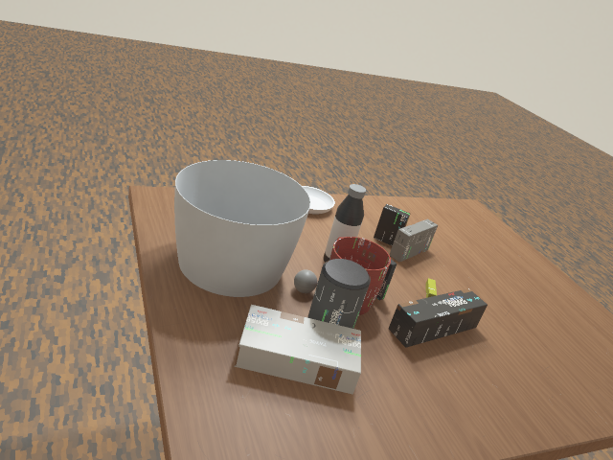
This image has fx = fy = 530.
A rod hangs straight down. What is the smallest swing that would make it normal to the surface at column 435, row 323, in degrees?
89
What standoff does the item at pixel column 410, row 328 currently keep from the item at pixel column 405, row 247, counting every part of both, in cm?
15.7
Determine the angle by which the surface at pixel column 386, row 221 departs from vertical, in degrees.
0
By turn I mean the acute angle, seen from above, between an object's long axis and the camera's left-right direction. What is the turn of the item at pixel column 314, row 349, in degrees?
5
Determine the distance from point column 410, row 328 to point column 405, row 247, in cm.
25.2
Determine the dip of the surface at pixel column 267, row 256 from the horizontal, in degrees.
83
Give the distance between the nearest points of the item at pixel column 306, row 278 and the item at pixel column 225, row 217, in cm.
2.1
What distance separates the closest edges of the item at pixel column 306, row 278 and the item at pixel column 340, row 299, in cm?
3.7
